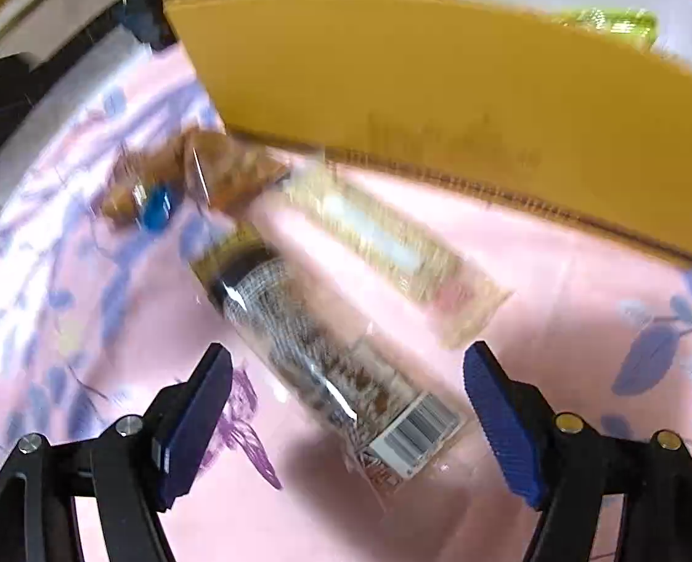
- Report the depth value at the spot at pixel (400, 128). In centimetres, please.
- Close to 17.0 cm.
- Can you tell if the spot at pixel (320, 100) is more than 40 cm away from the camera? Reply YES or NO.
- NO
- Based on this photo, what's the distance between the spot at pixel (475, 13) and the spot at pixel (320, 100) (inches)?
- Best guess: 3.8 in.
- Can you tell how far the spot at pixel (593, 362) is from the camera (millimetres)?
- The spot at pixel (593, 362) sits about 152 mm away.
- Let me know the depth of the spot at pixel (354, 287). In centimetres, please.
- It's 19.1 cm away.
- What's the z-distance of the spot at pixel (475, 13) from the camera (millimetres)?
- The depth is 98 mm.
